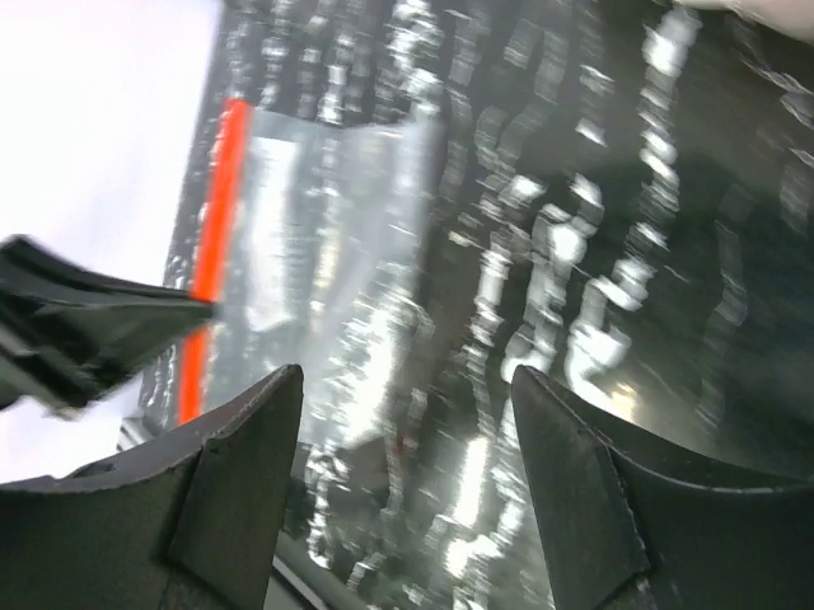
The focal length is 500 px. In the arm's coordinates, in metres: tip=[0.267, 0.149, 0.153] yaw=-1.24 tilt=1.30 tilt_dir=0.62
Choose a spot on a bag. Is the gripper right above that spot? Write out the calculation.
Bag: at (345, 216)
Spot straight below the gripper: (610, 408)
Error right in the picture: about -0.210 m
Error up in the picture: about 0.181 m
Picture right, in the arm's axes = (cos(yaw), sin(yaw)) = (cos(-1.24), sin(-1.24)) = (0.325, -0.946)
Picture up, in the arm's axes = (-sin(yaw), cos(yaw)) = (0.946, 0.325)
Move = error right * picture right + error up * picture up = -0.210 * (0.325, -0.946) + 0.181 * (0.946, 0.325) = (0.103, 0.257) m
Goal = tip + move = (0.267, 0.149) + (0.103, 0.257) = (0.370, 0.406) m
Length of the move = sqrt(0.103^2 + 0.257^2) = 0.277 m
Lined up (within 0.02 m)? 0.277 >= 0.02, so no
